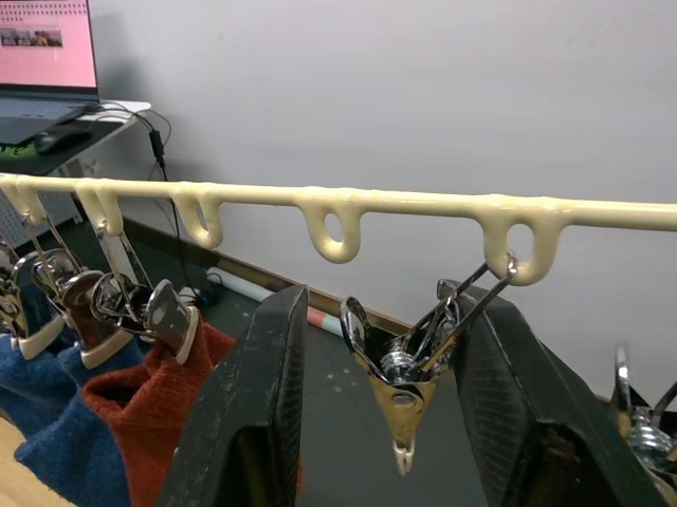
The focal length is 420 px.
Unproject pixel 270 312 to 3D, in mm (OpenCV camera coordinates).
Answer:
(-14, 12, 82)

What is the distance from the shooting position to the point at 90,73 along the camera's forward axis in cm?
92.8

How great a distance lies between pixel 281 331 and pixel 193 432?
0.071 feet

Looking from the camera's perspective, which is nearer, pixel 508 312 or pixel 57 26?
pixel 508 312

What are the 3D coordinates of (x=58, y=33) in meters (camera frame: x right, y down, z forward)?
(-0.631, -0.488, 0.910)

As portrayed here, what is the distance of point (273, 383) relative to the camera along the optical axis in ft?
0.210

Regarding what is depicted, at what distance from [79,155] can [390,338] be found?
91.8 cm

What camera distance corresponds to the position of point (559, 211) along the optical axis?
0.081 m

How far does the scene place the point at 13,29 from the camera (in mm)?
916

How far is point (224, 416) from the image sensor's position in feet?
0.200

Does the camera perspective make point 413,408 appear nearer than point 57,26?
Yes

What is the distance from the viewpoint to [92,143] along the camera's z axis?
82.8 centimetres

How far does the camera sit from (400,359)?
9.0cm

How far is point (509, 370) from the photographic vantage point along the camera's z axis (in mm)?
66

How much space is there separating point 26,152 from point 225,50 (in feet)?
1.486

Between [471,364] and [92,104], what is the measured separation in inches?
43.40

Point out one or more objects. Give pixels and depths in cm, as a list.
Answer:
- clip [407, 369]: 9.0 cm
